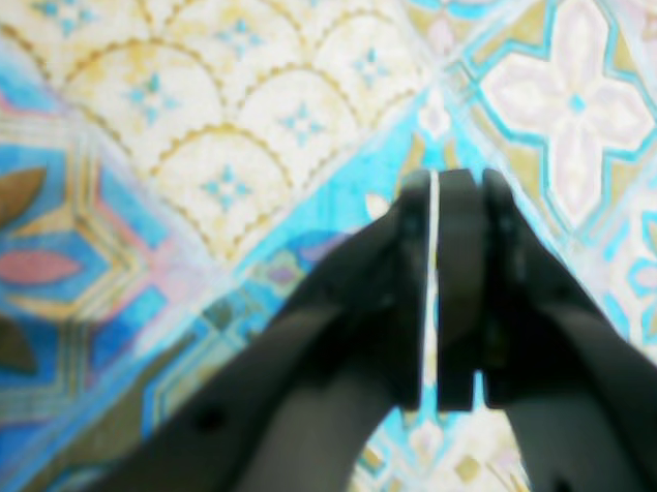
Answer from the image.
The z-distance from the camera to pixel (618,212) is 20.4cm.
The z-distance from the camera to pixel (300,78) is 16.9cm.
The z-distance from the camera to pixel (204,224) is 16.1cm.
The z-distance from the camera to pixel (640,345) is 20.6cm.
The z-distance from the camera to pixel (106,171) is 15.4cm.
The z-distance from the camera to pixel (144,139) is 15.7cm.
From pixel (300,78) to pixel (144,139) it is 4.5cm.
